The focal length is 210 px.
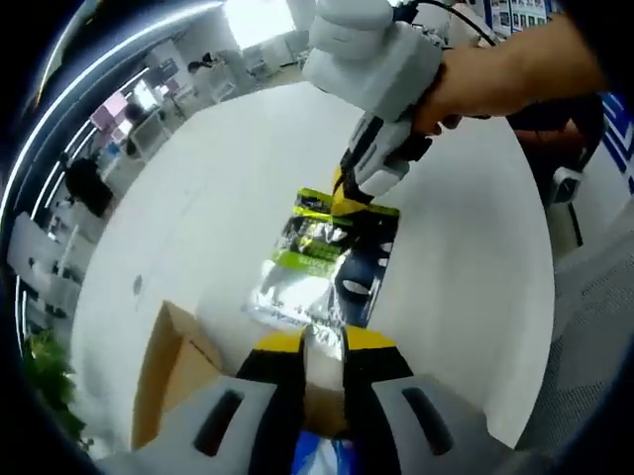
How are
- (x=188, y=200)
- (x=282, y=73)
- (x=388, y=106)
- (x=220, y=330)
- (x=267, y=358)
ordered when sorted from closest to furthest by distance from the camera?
1. (x=267, y=358)
2. (x=388, y=106)
3. (x=220, y=330)
4. (x=188, y=200)
5. (x=282, y=73)

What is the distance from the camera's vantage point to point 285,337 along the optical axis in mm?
98

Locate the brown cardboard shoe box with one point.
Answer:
[168, 376]

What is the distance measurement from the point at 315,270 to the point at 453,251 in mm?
141

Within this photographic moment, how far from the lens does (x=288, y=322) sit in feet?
0.608

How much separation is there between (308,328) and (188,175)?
0.428 m

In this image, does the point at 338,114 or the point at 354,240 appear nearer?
the point at 354,240

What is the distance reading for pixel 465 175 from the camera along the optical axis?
0.723 feet

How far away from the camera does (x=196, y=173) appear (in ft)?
1.258

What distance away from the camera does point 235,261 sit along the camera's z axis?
236mm

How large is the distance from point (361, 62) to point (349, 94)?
0.076 ft

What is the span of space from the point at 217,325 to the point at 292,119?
398 mm

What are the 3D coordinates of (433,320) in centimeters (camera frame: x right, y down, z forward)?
(9.5, 7.4, 15.5)

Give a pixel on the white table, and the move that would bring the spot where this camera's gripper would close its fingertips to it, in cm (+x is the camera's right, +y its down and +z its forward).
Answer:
[198,198], offset (-22.8, -11.9, 20.5)

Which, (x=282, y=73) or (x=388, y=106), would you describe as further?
(x=282, y=73)

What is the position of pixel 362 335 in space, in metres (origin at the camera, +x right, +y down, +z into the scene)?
(0.019, 0.052, 0.099)

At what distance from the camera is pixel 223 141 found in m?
0.430

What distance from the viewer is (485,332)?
13.3cm

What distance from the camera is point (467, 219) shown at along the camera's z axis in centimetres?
19.2
